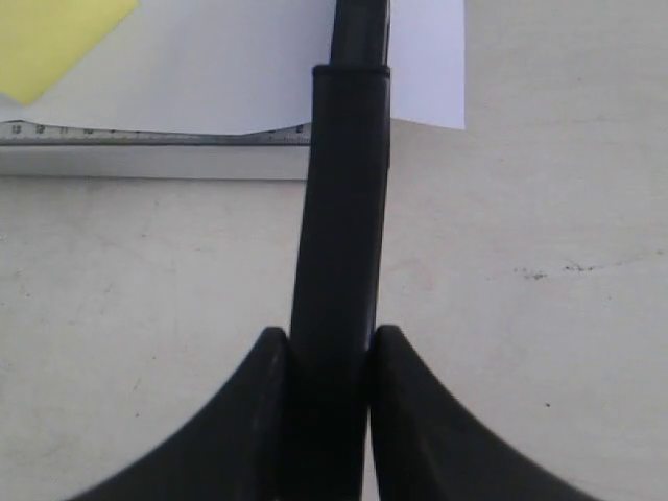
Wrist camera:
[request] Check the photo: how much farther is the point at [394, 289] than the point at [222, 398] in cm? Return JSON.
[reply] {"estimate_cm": 11.2}
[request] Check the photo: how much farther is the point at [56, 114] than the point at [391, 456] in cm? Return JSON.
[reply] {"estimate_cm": 10.1}
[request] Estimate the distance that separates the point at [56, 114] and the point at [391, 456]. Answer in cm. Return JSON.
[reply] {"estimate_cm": 17.2}
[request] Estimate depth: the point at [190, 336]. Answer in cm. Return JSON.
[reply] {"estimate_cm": 20.7}
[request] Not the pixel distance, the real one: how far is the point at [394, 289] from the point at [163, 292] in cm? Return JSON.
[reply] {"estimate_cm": 9.4}
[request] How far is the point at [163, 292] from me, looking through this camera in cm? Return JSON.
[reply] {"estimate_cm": 21.3}
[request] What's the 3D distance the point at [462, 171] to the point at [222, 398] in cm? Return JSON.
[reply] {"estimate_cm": 14.5}
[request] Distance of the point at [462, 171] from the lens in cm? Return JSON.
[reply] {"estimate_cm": 20.3}
